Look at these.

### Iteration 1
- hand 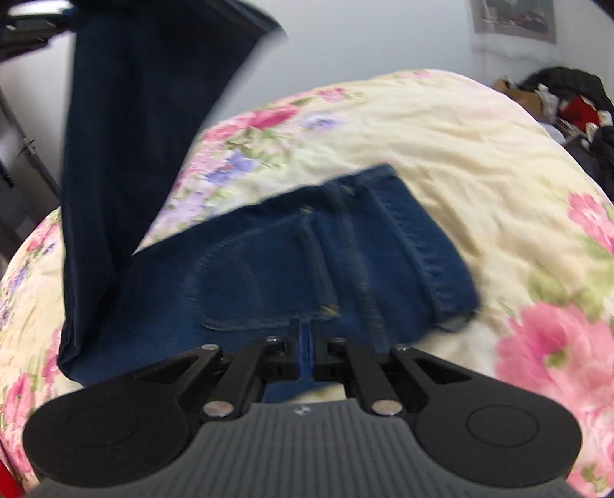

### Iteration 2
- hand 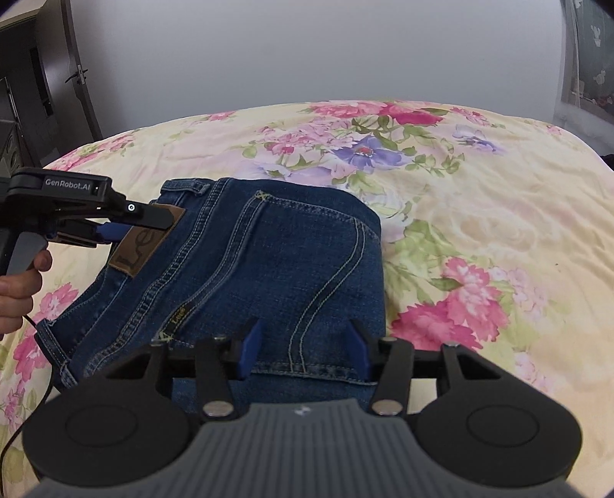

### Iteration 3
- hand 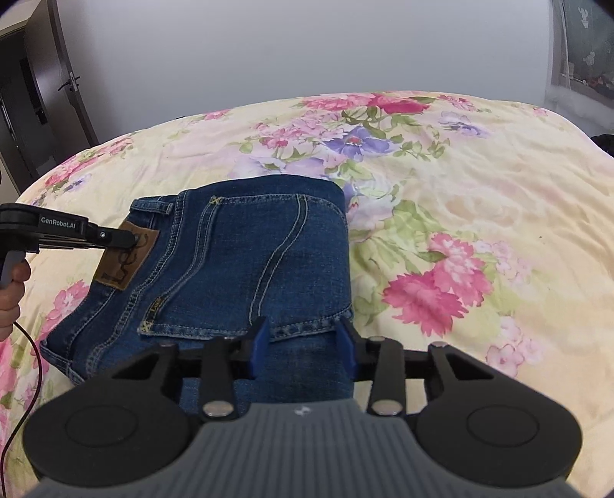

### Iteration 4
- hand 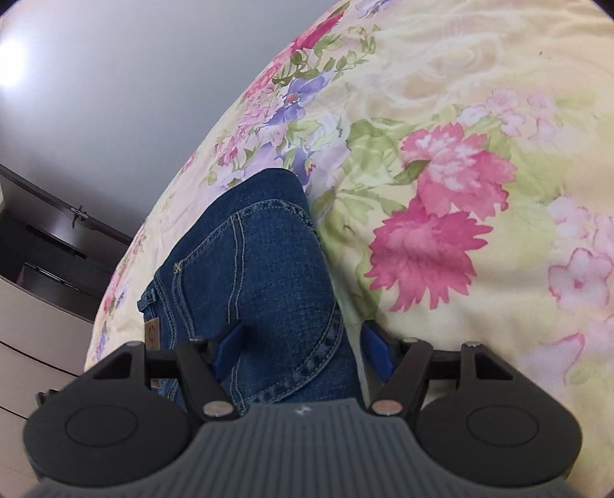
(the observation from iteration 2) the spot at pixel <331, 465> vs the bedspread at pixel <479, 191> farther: The bedspread at pixel <479, 191>.
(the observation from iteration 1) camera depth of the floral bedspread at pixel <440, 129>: 391 mm.
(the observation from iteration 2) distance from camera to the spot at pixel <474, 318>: 183 mm.
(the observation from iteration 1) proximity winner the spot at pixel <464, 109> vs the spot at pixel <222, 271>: The spot at pixel <222, 271>.
